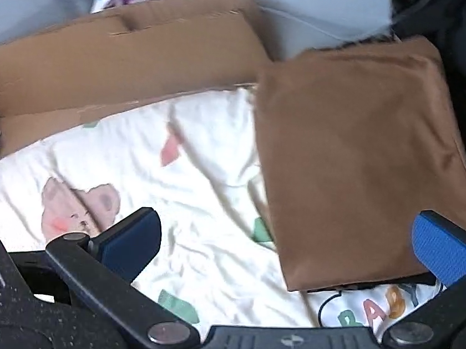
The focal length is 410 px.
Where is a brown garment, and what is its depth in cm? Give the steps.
Location: (358, 139)
Edge pixels: (266, 185), (460, 139)
Apparent size = √((460 - 266)² + (185 - 139)²) = 199 px
Physical size ≈ 25.4 cm
Depth = focal length · physical size / apparent size = 410 · 25.4 / 199 = 52.3 cm
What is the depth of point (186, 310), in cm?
52.3
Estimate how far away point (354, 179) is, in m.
0.493
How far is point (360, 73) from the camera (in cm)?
55.2
